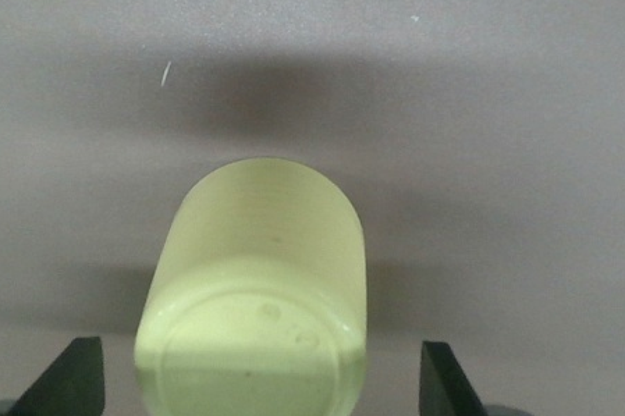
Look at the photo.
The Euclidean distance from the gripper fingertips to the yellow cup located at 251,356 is 4.1 centimeters.
